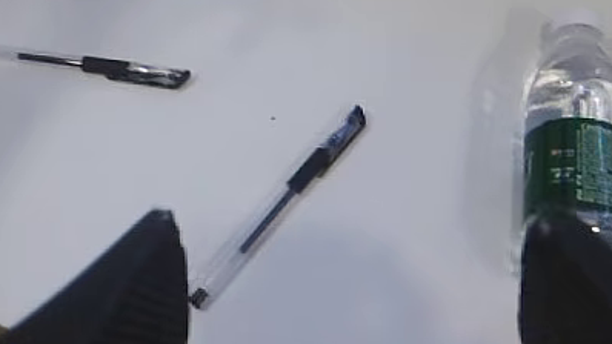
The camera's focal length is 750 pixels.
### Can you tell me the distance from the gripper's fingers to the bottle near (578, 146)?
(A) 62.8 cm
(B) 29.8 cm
B

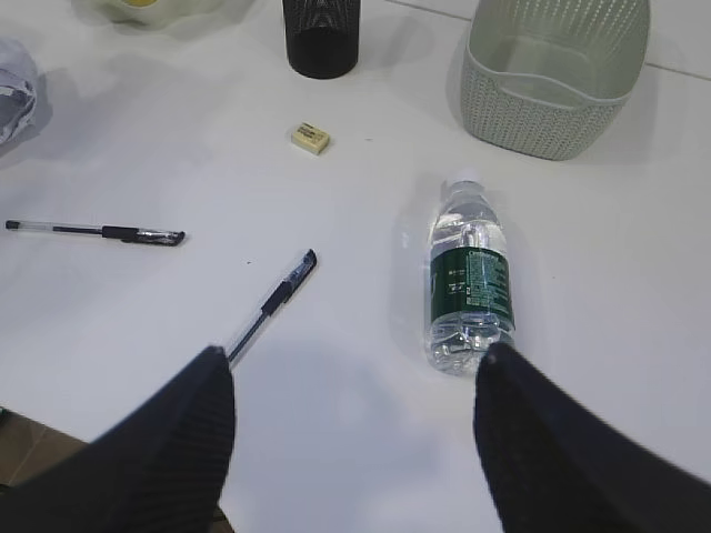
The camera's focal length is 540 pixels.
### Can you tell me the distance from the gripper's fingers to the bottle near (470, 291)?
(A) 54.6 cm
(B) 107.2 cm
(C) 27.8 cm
C

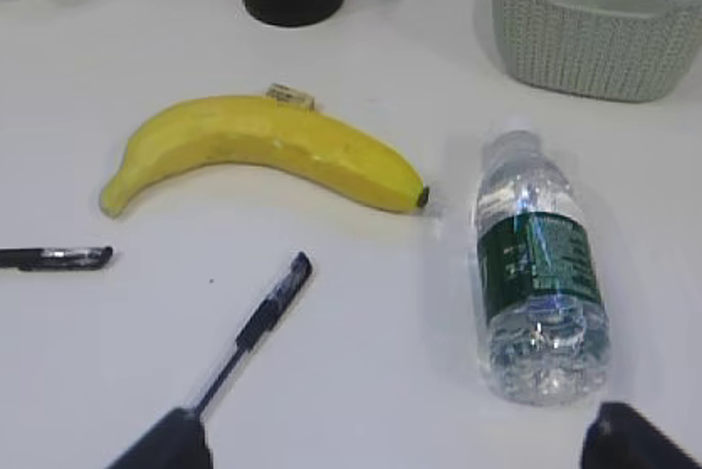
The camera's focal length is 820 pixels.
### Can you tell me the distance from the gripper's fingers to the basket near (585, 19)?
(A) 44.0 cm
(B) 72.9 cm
A

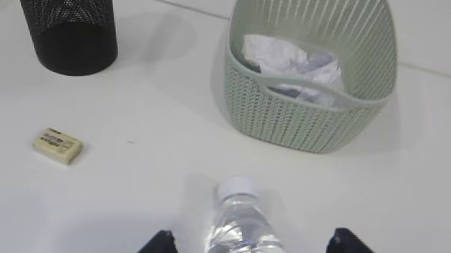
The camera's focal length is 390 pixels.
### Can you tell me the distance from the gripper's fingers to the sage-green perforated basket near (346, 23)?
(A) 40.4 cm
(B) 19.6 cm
A

